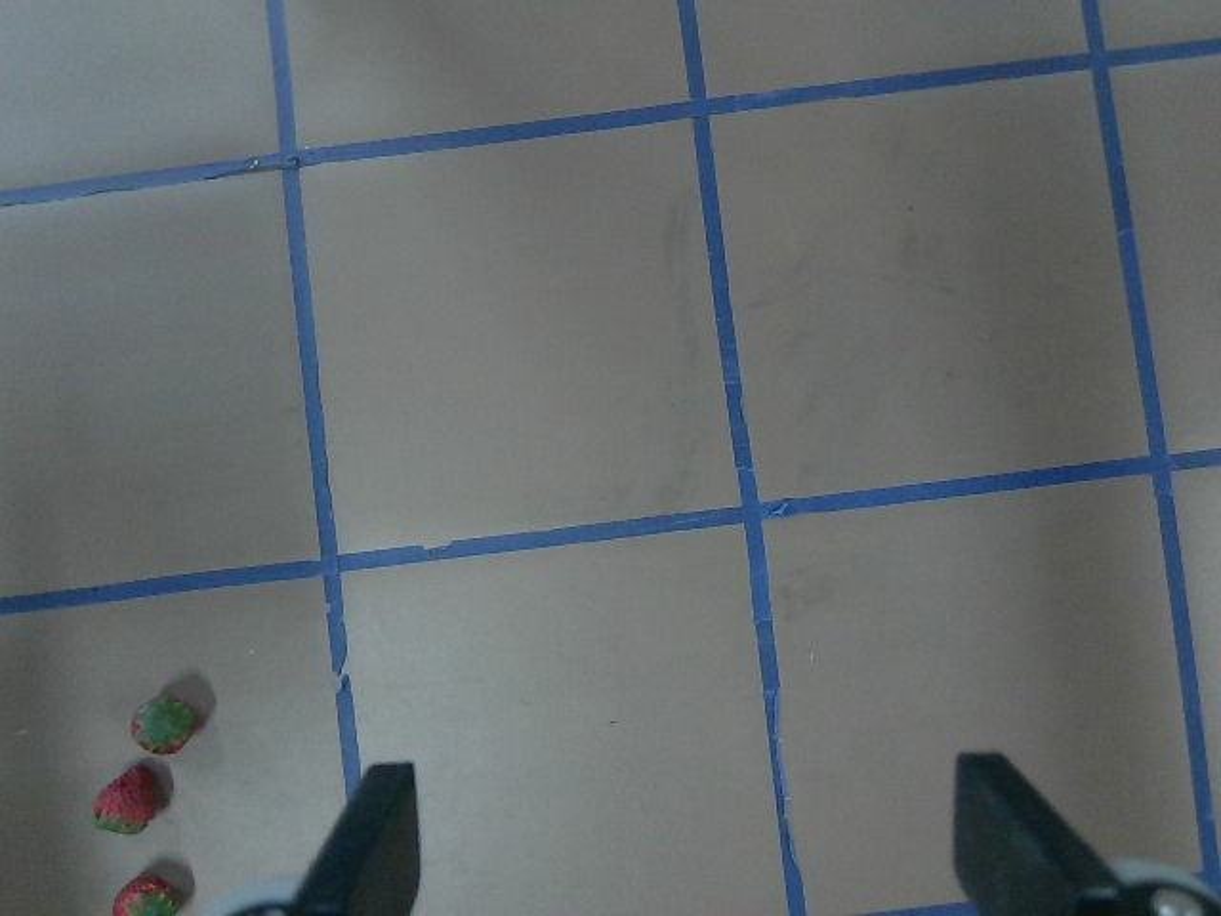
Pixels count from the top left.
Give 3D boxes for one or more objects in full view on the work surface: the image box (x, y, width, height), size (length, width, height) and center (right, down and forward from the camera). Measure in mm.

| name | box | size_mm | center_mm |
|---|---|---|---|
| red strawberry | [130, 695, 68, 61] | [29, 26, 29] | [-244, 146, 491] |
| red strawberry | [93, 765, 67, 69] | [31, 23, 27] | [-267, 191, 490] |

